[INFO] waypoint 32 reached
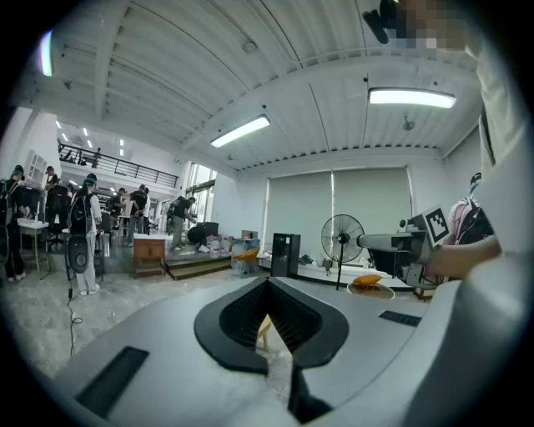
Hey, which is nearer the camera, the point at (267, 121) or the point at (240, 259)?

point at (267, 121)

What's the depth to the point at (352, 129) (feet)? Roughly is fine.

6

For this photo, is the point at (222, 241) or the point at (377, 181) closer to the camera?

point at (377, 181)

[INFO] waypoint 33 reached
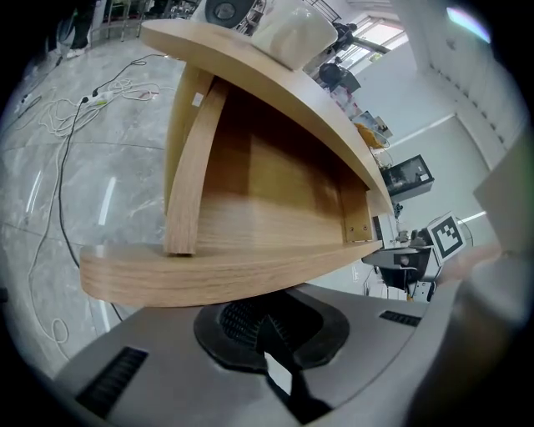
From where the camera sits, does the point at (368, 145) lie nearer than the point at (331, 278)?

No.

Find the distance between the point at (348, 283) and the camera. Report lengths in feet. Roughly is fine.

3

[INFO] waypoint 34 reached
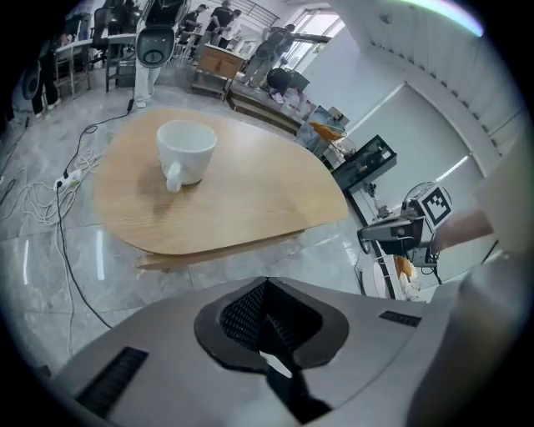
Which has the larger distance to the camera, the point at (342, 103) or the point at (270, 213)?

point at (342, 103)

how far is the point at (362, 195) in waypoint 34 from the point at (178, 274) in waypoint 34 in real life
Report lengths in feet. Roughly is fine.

9

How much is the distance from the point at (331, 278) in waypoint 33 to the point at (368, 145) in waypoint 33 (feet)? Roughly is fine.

6

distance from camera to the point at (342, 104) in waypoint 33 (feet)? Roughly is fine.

6

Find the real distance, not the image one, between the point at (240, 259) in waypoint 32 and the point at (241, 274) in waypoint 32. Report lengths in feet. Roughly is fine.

2

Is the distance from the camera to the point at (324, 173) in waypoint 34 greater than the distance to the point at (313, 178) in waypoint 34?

Yes.

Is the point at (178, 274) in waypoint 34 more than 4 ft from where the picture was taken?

No.

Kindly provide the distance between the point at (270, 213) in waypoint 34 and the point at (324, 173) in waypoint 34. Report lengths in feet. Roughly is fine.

2

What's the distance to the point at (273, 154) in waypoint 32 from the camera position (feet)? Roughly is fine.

10

